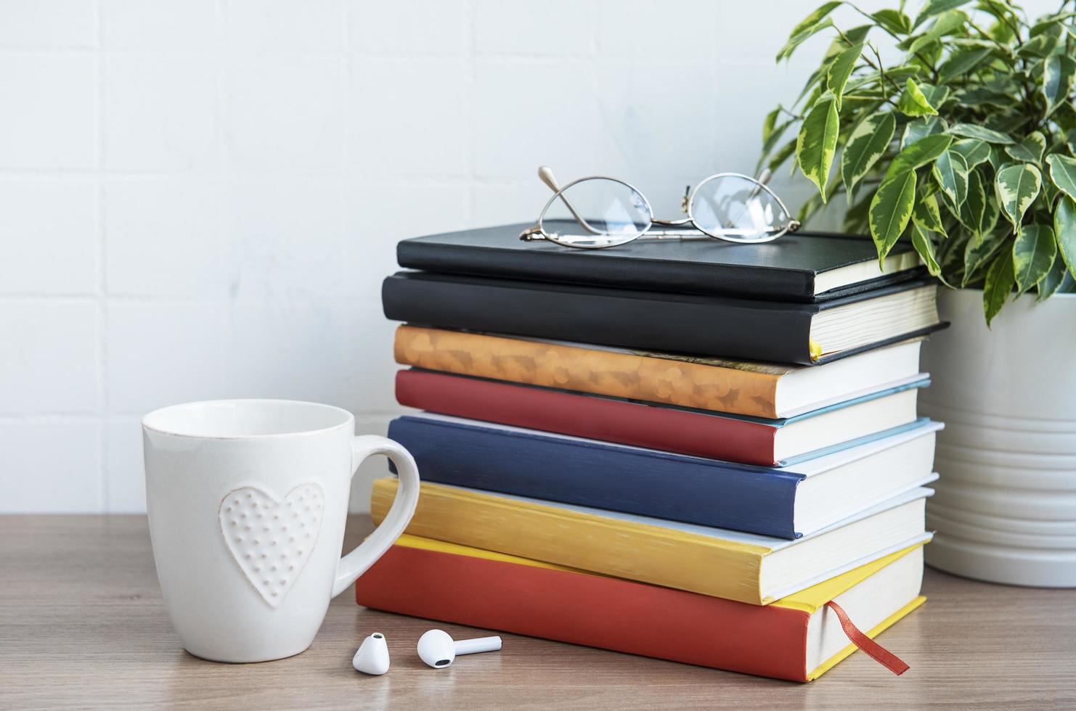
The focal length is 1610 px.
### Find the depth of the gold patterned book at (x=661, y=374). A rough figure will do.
The depth is 67cm.

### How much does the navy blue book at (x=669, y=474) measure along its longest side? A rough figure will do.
It's about 23cm long.

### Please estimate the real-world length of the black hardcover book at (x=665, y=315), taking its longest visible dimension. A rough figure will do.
Somewhere around 23cm.

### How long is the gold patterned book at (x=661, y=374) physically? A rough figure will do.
I'd guess 22cm.

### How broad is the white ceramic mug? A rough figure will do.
That'd be about 11cm.

